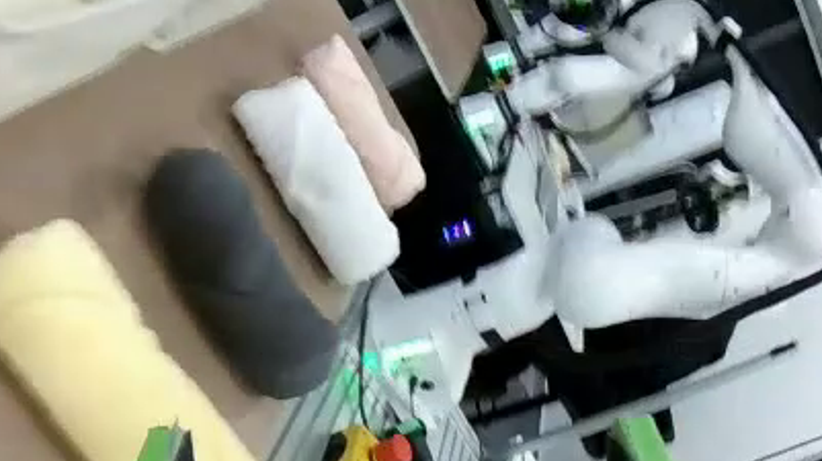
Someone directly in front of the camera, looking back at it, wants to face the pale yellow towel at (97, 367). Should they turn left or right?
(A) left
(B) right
B
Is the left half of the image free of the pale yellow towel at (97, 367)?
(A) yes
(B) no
B
